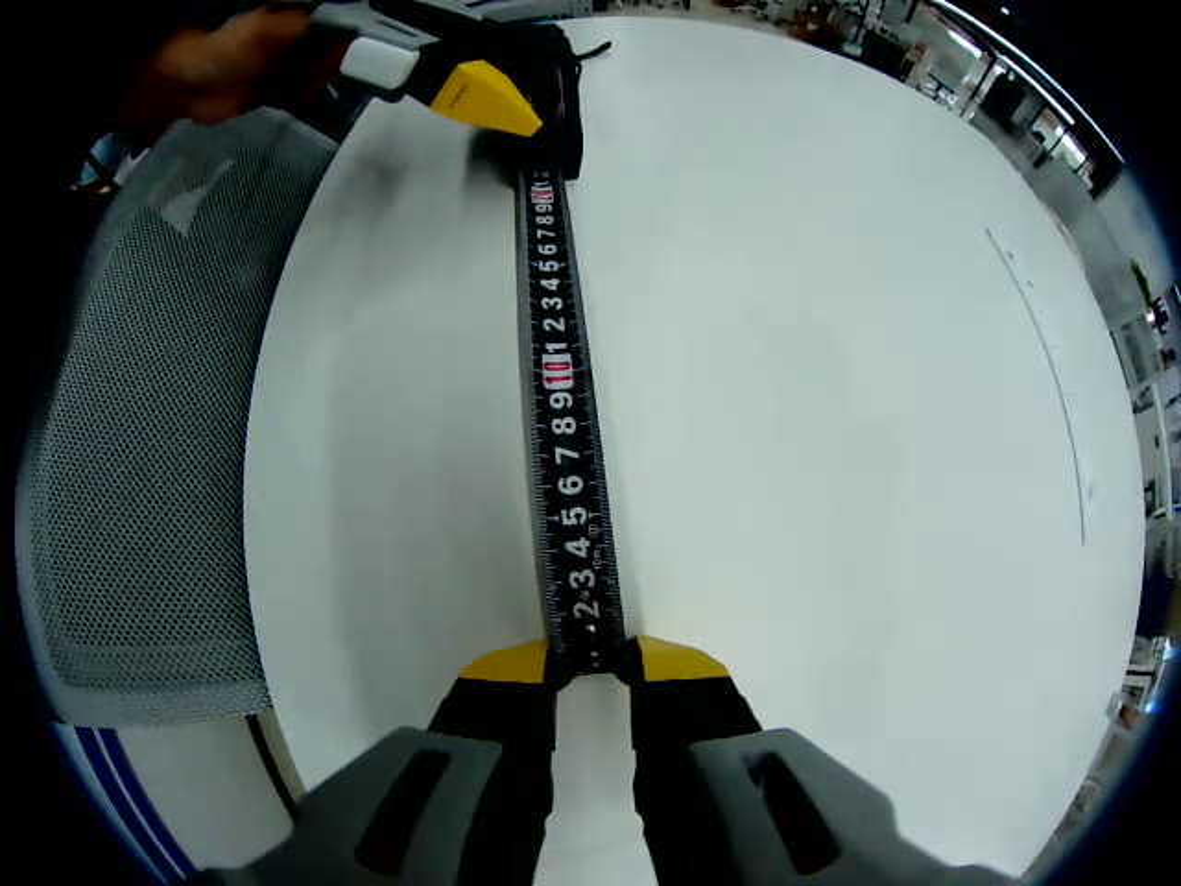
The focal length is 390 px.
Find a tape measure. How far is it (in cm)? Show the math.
Position in the image: (572, 512)
Opposite edges: (528, 427), (597, 418)
Span in pixels = √((597 - 528)² + (427 - 418)²) = 70 px
Real span ≈ 2.3 cm
Depth = focal length × real span / span in pixels = 390 × 2.3 / 70 = 12.8 cm
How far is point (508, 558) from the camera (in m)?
0.133
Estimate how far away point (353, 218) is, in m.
0.174
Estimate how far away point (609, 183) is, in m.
0.168
